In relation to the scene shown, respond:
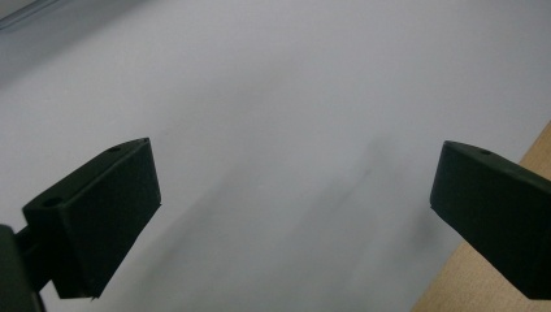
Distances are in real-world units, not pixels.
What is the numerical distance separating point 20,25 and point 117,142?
0.108m

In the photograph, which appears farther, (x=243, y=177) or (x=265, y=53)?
(x=265, y=53)

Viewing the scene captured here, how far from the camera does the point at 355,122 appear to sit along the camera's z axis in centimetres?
13.7

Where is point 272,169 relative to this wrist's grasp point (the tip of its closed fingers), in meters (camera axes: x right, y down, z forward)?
(-0.011, 0.004, 0.016)

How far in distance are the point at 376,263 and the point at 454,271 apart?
30mm

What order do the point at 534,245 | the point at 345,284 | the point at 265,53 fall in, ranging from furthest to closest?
1. the point at 265,53
2. the point at 345,284
3. the point at 534,245

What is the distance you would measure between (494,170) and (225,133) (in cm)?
10.4

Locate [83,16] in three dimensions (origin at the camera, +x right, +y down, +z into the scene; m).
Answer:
(-0.116, -0.084, 0.168)

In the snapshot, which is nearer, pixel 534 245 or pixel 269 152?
pixel 534 245

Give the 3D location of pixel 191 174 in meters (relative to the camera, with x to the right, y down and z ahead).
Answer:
(-0.038, 0.008, 0.127)

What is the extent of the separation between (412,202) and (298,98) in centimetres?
7.2

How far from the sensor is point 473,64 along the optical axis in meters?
0.151

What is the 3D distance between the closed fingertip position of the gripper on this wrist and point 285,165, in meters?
0.018

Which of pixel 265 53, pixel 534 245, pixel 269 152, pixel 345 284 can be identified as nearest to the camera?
pixel 534 245

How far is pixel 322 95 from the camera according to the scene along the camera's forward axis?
0.144 metres

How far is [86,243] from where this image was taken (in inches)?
2.39

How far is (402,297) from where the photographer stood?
0.106 meters

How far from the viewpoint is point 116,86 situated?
0.147m

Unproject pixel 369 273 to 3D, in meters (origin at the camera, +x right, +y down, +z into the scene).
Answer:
(0.037, 0.046, 0.109)

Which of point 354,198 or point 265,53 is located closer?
point 354,198

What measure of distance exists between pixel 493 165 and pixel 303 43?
0.117 metres

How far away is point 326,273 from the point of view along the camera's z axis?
0.109 meters

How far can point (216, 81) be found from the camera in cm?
14.8

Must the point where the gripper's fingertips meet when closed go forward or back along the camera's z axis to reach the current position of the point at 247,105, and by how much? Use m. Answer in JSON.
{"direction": "forward", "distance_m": 0.030}

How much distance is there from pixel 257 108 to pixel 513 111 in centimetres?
12.8

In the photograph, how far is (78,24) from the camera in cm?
16.6

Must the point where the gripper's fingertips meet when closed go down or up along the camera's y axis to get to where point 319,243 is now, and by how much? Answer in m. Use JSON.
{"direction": "down", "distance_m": 0.033}
